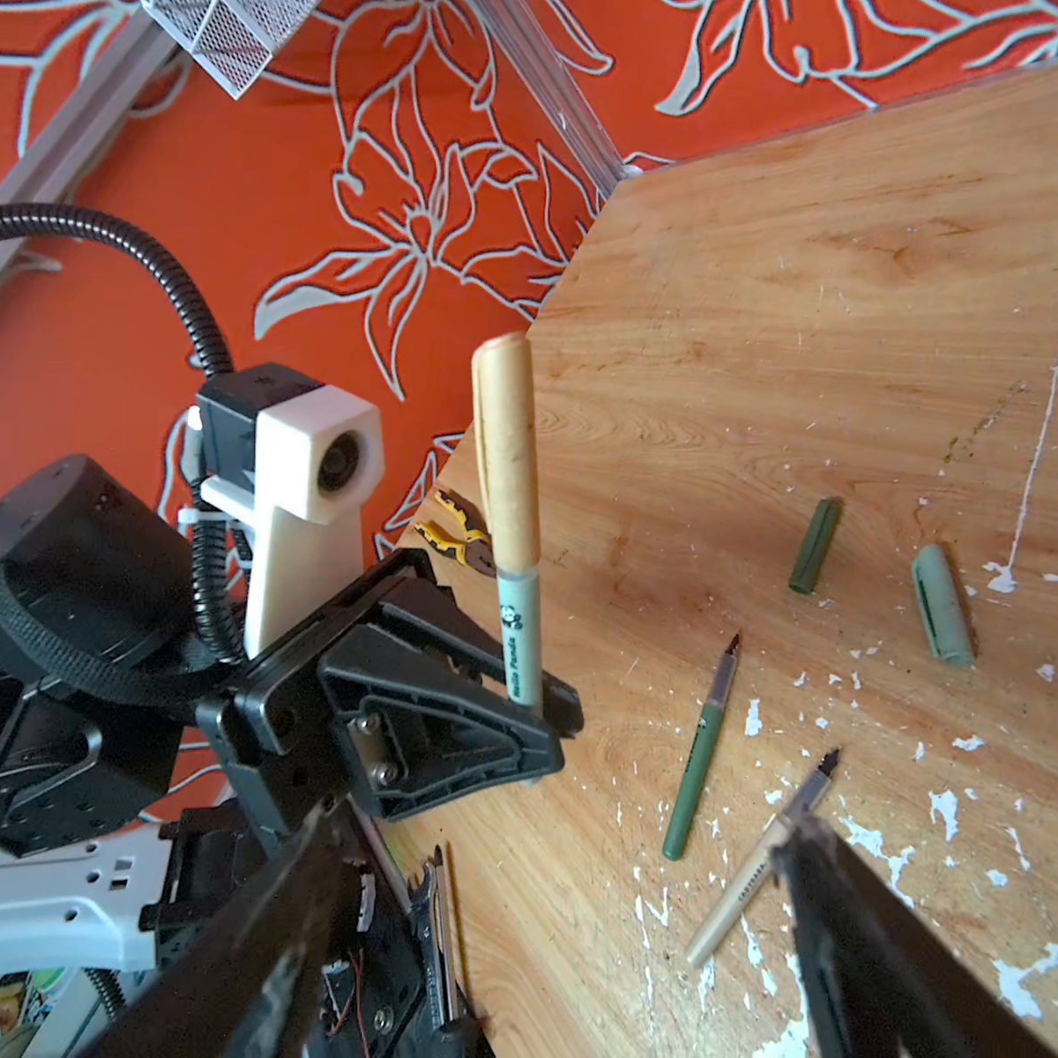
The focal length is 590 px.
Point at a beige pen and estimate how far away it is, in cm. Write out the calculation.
Location: (737, 894)
Endpoints: (689, 963), (837, 749)
Size in the image = sqrt((837 - 689)**2 + (963 - 749)**2) = 260 px
Real size ~ 12.4 cm
Depth = focal length * real size / size in the image = 590 * 12.4 / 260 = 28.1 cm
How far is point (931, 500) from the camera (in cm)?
33.2
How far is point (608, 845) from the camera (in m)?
0.356
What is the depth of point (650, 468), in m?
0.489
